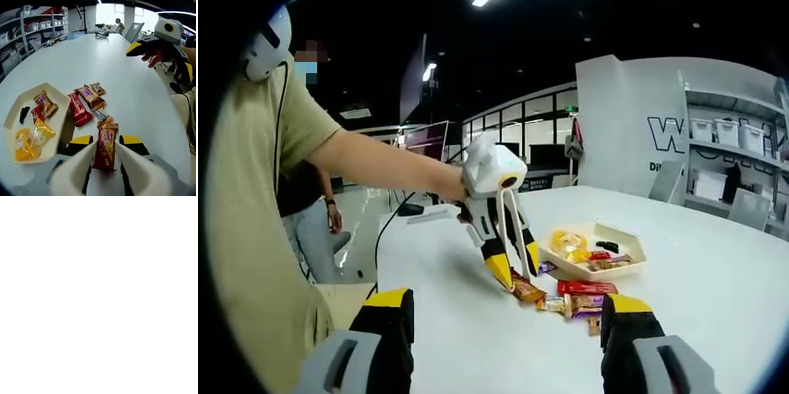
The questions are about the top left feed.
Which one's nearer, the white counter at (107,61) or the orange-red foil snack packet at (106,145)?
the orange-red foil snack packet
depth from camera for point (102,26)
261.2 cm
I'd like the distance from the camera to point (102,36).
77.6 cm
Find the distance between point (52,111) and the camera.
16.5 cm
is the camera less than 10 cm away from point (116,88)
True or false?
false
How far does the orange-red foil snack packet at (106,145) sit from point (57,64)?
38.6 cm
